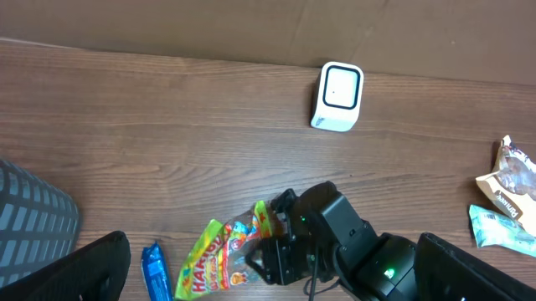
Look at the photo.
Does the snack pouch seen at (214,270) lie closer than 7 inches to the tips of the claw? no
